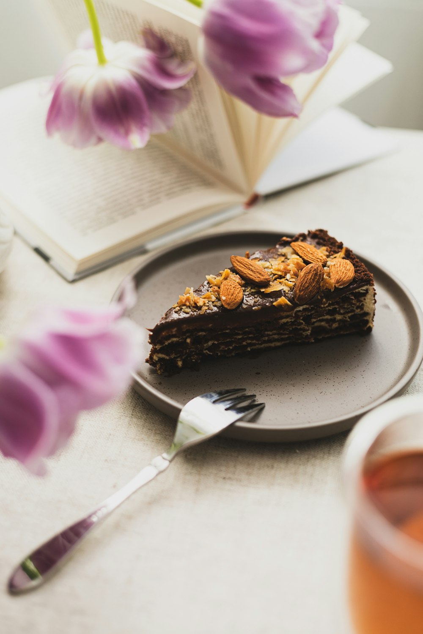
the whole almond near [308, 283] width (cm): 1.3
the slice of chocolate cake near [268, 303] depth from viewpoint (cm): 46.7
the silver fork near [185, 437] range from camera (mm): 407
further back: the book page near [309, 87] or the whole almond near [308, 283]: book page
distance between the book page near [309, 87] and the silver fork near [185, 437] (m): 0.261
